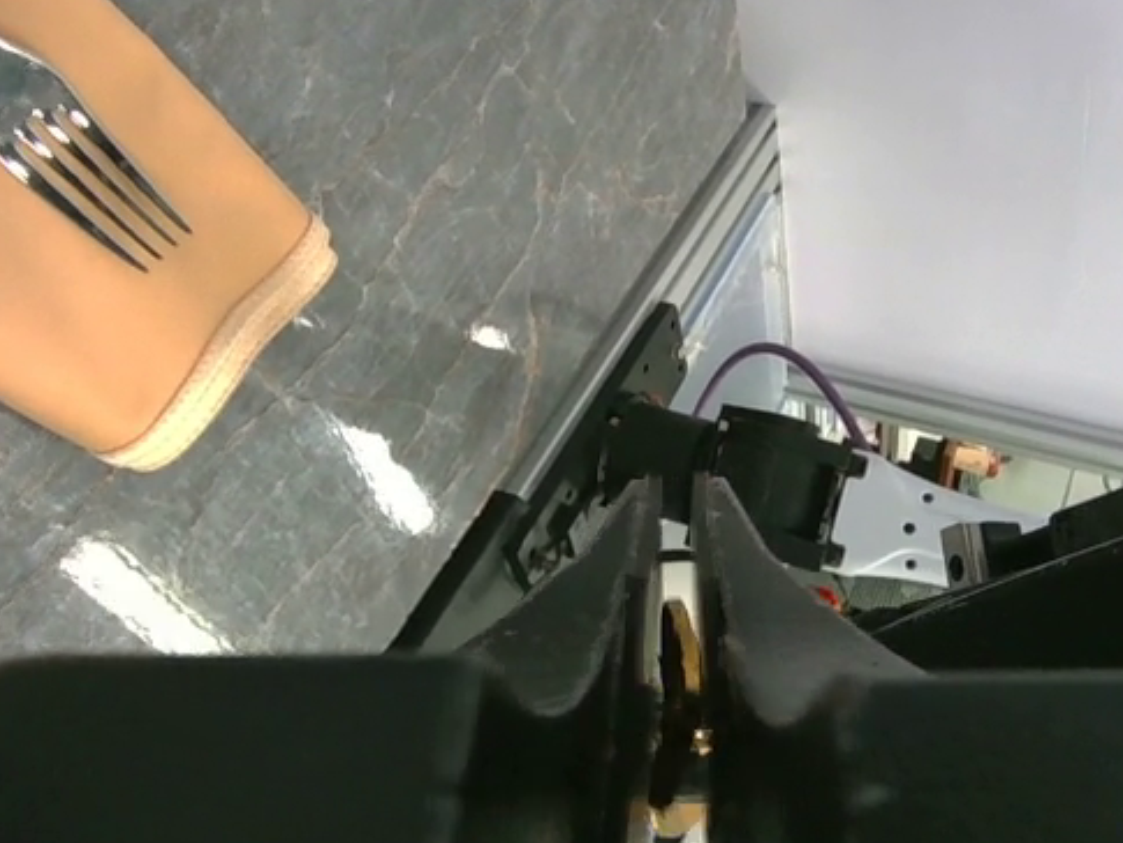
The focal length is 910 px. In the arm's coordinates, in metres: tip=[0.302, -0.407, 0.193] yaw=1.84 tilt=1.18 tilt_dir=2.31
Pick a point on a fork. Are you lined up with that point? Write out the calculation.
Fork: pixel (19, 105)
Where the gripper would land, going straight down: (674, 494)
Offset right in the image ≈ 0.012 m (measured parallel to the ground, though from here the point appears left of the landing spot)
Offset up in the image ≈ 0.051 m
Image right, in the arm's axes = (cos(yaw), sin(yaw)) = (cos(1.84), sin(1.84)) = (-0.266, 0.964)
Image up, in the arm's axes = (-sin(yaw), cos(yaw)) = (-0.964, -0.266)
Move = offset right × image right + offset up × image up = 0.012 × (-0.266, 0.964) + 0.051 × (-0.964, -0.266) = (-0.052, -0.002) m
New position = tip + move = (0.302, -0.407) + (-0.052, -0.002) = (0.250, -0.409) m
Length of the move = √((-0.052)² + (-0.002)²) = 0.052 m
Lined up (within 0.02 m)? 0.052 ≥ 0.02, so no
